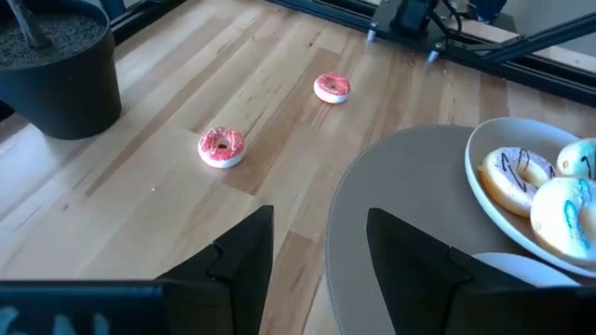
Exchanging the pink-iced donut at x=220, y=147 with the white donut at x=575, y=159, does the white donut at x=575, y=159 travel toward the image's right or left side?
A. right
B. left
-> B.
Which way would you flick the white donut at x=575, y=159, left or right from the camera's view, to shrink its gap to the pink-iced donut at x=220, y=147?
A. left
B. right
-> A.
Which sideways error, right or left from the camera's view, does the white-iced donut at x=563, y=207 have when the gripper is the reference?
A. left
B. right
-> B.
Should the camera swing left or right to carry the white-iced donut at x=563, y=207 away from the centre of the view?
A. right
B. left
-> B.
